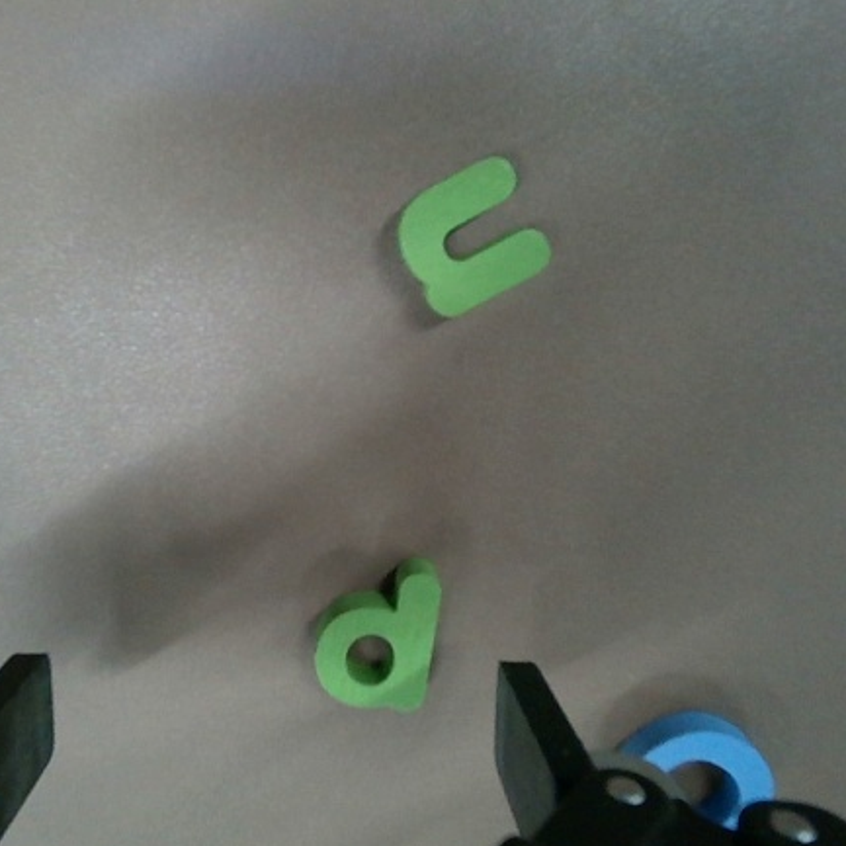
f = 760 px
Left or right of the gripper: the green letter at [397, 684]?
right
